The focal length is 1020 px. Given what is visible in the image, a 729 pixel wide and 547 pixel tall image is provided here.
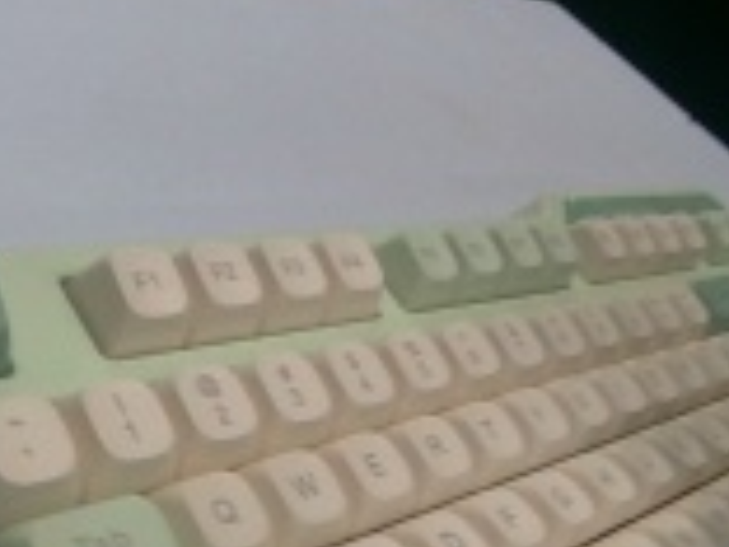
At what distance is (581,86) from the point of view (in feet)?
1.878

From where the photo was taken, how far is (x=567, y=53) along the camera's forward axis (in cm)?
61.4

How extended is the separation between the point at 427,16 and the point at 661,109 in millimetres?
167

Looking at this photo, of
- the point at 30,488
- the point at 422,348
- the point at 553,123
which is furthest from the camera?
the point at 553,123

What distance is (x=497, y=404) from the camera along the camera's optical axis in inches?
8.89

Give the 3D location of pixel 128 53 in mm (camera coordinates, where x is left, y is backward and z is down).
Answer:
(78, -335, -72)

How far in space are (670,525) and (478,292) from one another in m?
0.071

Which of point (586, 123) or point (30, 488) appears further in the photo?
point (586, 123)

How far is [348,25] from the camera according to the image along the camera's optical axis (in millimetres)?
461

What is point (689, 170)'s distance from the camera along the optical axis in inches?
21.86

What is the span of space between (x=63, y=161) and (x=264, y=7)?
0.184 meters

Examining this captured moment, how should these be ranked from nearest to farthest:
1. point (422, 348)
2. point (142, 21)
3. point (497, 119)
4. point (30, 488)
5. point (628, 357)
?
point (30, 488), point (422, 348), point (628, 357), point (142, 21), point (497, 119)

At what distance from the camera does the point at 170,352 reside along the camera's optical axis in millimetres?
183

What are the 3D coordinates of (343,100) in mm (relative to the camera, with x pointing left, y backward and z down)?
(9, -395, -65)

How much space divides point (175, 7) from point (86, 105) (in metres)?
0.102

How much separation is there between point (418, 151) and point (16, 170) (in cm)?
17.9

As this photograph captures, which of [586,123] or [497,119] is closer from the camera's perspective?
[497,119]

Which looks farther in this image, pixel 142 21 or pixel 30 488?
pixel 142 21

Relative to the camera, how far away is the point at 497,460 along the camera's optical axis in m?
0.209

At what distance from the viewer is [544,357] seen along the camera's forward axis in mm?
245

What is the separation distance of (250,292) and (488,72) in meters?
0.339

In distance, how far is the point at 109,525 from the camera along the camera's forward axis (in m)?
0.142

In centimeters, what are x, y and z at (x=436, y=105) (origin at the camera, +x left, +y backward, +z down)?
(-2.9, -44.2, -7.0)
